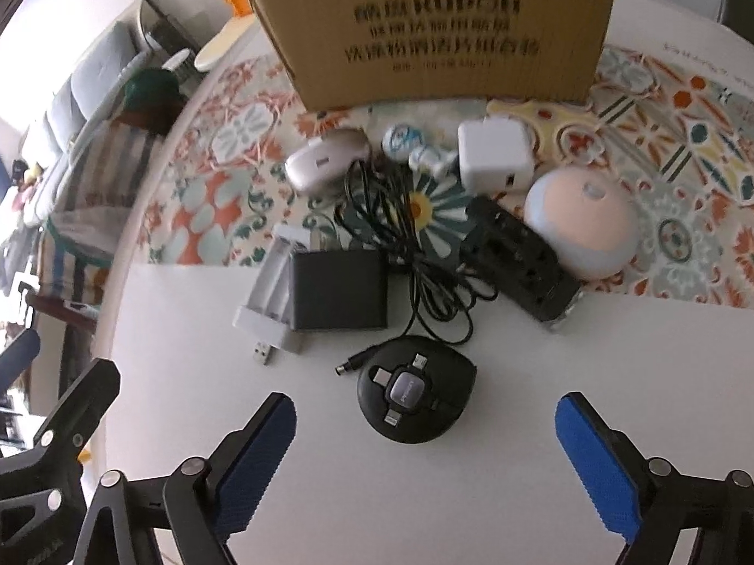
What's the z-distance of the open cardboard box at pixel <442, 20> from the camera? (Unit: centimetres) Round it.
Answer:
16 cm
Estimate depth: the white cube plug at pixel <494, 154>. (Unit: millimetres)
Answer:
180 mm
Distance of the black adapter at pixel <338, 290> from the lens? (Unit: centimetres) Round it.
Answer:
17 cm
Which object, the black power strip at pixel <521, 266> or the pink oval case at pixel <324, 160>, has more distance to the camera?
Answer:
the pink oval case
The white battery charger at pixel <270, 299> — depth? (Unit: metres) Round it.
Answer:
0.20 m
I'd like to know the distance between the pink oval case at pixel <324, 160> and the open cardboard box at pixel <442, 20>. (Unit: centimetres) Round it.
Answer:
12 cm
